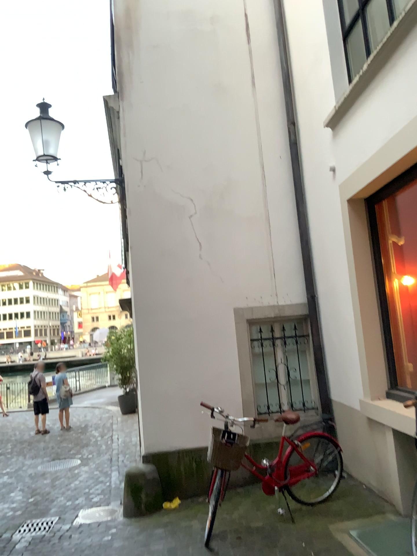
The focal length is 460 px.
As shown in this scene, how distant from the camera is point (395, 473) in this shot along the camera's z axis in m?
3.87

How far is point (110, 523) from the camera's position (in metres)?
4.44

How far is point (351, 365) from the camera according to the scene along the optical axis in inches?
184

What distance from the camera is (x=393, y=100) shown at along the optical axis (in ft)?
11.3

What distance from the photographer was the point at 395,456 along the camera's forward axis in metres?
3.88

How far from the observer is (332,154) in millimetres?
4715

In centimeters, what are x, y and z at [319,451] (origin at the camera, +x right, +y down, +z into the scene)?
(107, 172, 445)

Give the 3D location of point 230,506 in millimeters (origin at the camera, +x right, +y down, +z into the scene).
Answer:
(215, 2224, 4418)

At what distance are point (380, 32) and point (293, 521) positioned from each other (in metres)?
4.33

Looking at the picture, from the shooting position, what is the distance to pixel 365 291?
4484 millimetres

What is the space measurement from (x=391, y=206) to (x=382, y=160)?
0.89 metres

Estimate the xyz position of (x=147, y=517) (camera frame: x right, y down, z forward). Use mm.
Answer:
(-578, 2364, 4488)

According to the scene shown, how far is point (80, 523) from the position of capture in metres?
4.50

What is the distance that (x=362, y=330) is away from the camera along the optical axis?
447 centimetres
